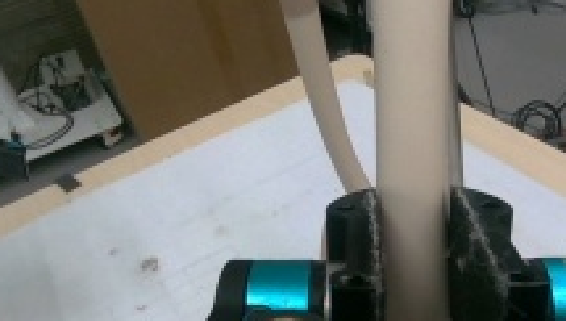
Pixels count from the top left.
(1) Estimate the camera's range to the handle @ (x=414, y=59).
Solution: About 9.9 centimeters from the camera.
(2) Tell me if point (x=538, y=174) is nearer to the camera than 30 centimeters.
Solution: No
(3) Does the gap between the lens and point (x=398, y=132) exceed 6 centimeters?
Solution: Yes
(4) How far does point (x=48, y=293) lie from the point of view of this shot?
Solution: Close to 55.4 centimeters.
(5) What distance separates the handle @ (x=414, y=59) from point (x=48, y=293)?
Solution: Looks like 53.4 centimeters.
